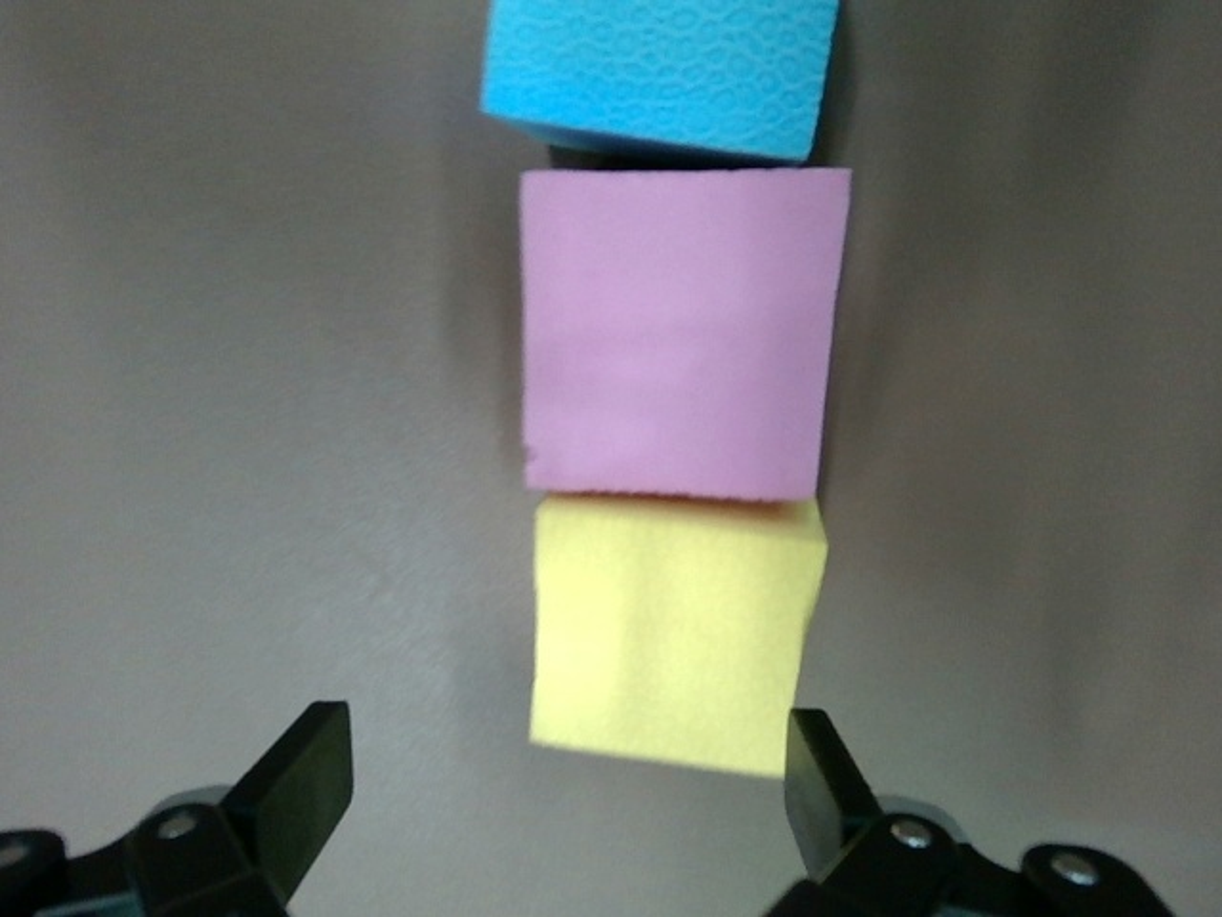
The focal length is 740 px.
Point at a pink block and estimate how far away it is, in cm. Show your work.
Location: (680, 287)
Edges: (685, 172), (685, 493)
Size in the image = 493 - 172 = 321 px
Physical size: about 6.1 cm
Depth = focal length * physical size / size in the image = 740 * 6.1 / 321 = 14.1 cm
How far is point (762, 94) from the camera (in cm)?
12.7
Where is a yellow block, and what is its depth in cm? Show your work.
Location: (676, 602)
Edges: (537, 632), (802, 638)
Size in the image = sqrt((802 - 537)^2 + (638 - 632)^2) = 265 px
Physical size: about 5.8 cm
Depth = focal length * physical size / size in the image = 740 * 5.8 / 265 = 16.2 cm
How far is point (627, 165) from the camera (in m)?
0.178
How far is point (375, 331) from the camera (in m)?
0.200
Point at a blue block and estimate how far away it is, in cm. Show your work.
Location: (718, 77)
Edges: (485, 81), (823, 81)
Size in the image = 823 - 485 = 338 px
Physical size: about 5.8 cm
Depth = focal length * physical size / size in the image = 740 * 5.8 / 338 = 12.7 cm
